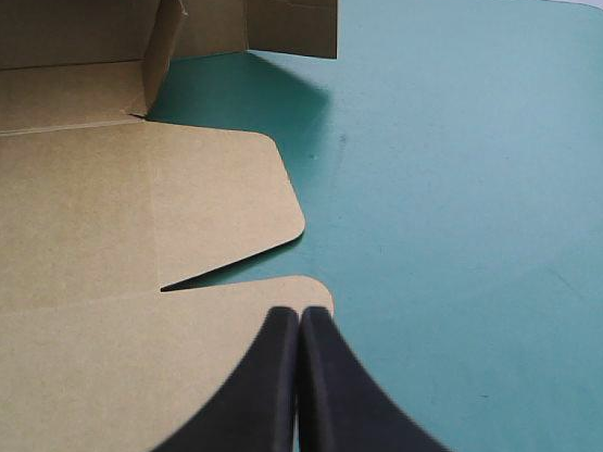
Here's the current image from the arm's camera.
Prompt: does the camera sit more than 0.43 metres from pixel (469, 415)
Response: Nope.

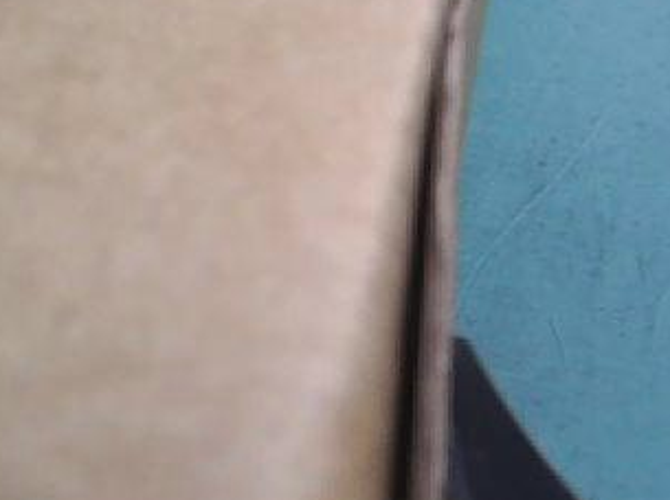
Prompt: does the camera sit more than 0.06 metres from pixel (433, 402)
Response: Yep.

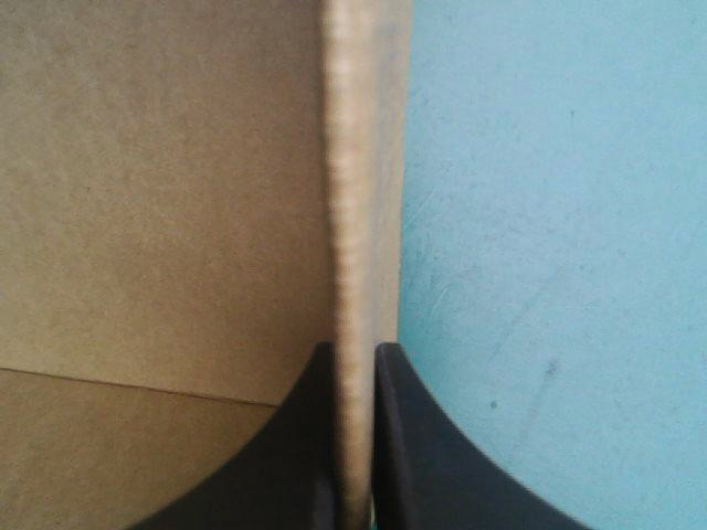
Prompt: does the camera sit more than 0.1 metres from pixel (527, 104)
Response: Yep.

